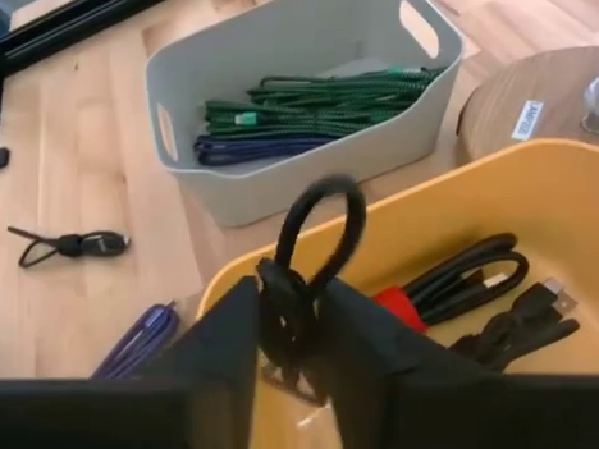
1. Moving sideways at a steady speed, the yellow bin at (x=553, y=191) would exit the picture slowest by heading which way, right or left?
left
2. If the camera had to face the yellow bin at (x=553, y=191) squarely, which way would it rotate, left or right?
right
